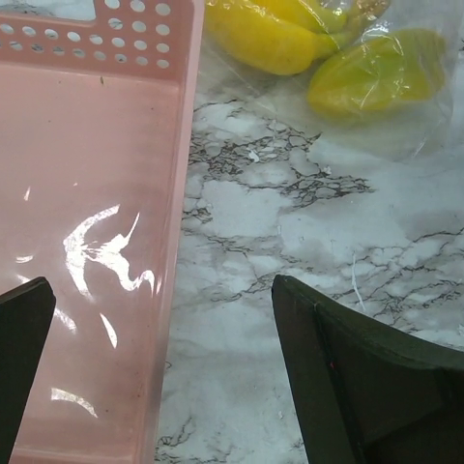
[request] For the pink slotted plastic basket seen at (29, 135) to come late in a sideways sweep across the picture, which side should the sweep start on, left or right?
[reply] right
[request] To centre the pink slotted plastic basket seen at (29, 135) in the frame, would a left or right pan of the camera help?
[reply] left
